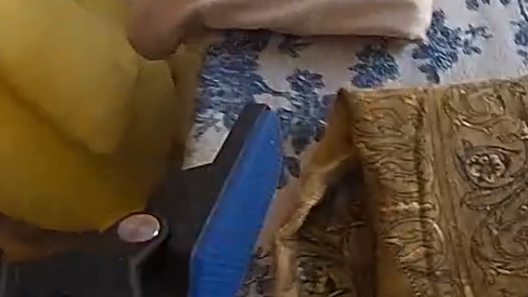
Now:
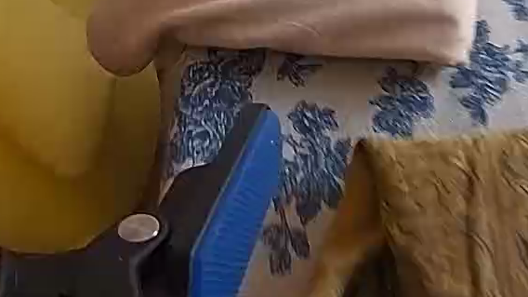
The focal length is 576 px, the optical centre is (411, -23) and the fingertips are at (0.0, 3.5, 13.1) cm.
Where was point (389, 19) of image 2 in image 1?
[365, 4]
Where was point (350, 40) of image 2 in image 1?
[334, 21]
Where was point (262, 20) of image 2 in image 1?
[267, 6]
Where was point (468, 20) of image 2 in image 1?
[426, 6]
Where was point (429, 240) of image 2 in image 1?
[386, 153]
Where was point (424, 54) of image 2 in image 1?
[390, 31]
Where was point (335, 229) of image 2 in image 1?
[319, 152]
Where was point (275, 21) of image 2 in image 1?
[278, 8]
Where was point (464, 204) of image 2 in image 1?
[414, 130]
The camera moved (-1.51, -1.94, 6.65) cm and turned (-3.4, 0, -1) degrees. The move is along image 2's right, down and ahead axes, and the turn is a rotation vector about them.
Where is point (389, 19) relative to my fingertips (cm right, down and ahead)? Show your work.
In image 1: (365, 4)
Lens distortion: small
With the camera's turn undone = (365, 4) rotated by (3.4, 0, 1) degrees = (365, -31)
Parallax in y = -31 − 19 = -50 px
Pixels from centre = -31 − (-23) = -8 px
Depth = (focal length × move down − pixels from centre × move ahead) / parallax = (576 × (-1.94) − (-8) × 6.65) / (-50) = (-1117.44 − (-53.2)) / (-50) = -1064.24 / (-50) = 21.3 cm
Right of the camera = (x − centre x) × depth / focal length = (389 − 411) × 21.3 / 576 = -0.8 cm
Down from the camera = (y − centre y) × depth / focal length = (19 − (-23)) × 21.3 / 576 = 1.6 cm
From the fingertips = (right, down, depth) − fingertips = (-0.8, 1.6, 21.3) − (0.0, 3.5, 13.1) = (-0.8, -1.9, 8.2) cm
Between the fingers? no
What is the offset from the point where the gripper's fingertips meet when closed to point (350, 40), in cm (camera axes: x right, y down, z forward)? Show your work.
In image 1: (334, 21)
Lens distortion: small
With the camera's turn undone = (334, 21) rotated by (3.4, 0, 1) degrees = (334, -15)
Parallax in y = -15 − 40 = -55 px
Pixels from centre = -15 − (-23) = 8 px
Depth = (focal length × move down − pixels from centre × move ahead) / parallax = (576 × (-1.94) − 8 × 6.65) / (-55) = (-1117.44 − 53.2) / (-55) = -1170.64 / (-55) = 21.3 cm
Right of the camera = (x − centre x) × depth / focal length = (350 − 411) × 21.3 / 576 = -2.3 cm
Down from the camera = (y − centre y) × depth / focal length = (40 − (-23)) × 21.3 / 576 = 2.3 cm
From the fingertips = (right, down, depth) − fingertips = (-2.3, 2.3, 21.3) − (0.0, 3.5, 13.1) = (-2.3, -1.2, 8.2) cm
Between the fingers? no
